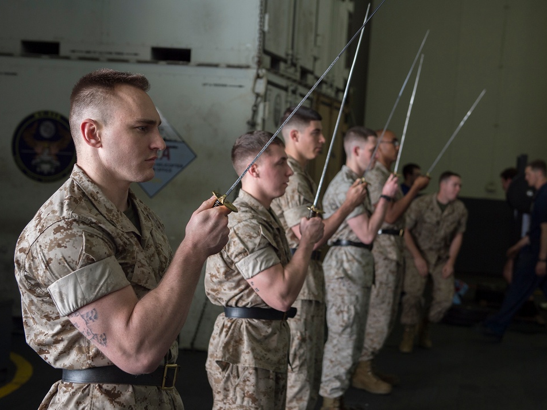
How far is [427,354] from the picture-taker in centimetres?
549

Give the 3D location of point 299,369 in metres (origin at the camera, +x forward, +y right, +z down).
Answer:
(3.11, 0.13, 0.85)

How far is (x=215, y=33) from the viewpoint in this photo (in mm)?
4612

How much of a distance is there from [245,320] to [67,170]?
3.02 metres

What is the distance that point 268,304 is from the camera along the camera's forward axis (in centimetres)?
232

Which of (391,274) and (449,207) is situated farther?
(449,207)

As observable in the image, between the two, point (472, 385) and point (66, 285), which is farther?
point (472, 385)

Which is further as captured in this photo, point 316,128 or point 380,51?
point 380,51

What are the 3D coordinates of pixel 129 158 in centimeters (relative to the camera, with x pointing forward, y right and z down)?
(147, -35, -11)

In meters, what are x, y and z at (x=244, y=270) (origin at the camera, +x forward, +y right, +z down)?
(2.25, -0.11, 0.24)

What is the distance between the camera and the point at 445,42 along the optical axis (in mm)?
10576

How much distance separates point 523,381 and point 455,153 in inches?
250

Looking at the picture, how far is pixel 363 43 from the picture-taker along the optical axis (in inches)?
415

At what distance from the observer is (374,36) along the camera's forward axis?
1096 centimetres

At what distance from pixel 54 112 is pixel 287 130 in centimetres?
222

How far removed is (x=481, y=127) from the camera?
1051cm

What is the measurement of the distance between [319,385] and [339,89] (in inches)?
196

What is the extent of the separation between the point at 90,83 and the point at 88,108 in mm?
68

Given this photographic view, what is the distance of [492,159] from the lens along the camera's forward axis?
10.5 metres

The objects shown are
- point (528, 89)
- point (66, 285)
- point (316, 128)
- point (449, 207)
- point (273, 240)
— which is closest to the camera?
point (66, 285)

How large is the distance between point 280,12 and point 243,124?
3.41ft

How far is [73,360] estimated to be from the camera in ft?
4.56

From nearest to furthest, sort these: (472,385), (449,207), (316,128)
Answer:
(316,128) < (472,385) < (449,207)
